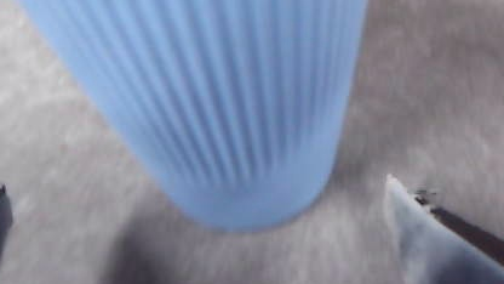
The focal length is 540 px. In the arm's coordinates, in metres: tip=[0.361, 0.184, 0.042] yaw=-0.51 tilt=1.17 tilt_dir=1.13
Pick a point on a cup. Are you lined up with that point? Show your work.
Cup: at (194, 37)
Going straight down, the gripper lands at: (203, 199)
Offset right in the picture ≈ 0.009 m
Offset up in the picture ≈ -0.011 m (as if seen from straight overhead; perspective puts the point's pixel above the landing spot)
Picture right, in the arm's axes = (cos(yaw), sin(yaw)) = (cos(-0.51), sin(-0.51)) = (0.873, -0.488)
Picture up, in the arm's axes = (-sin(yaw), cos(yaw)) = (0.488, 0.873)
Move = offset right · picture right + offset up · picture up = 0.009 · (0.873, -0.488) + (-0.011) · (0.488, 0.873) = (0.002, -0.014) m
Target = tip + move = (0.361, 0.184) + (0.002, -0.014) = (0.363, 0.170) m
Distance to move = √(0.002² + (-0.014)²) = 0.014 m
Lined up (within 0.02 m)? 0.014 < 0.02, so yes
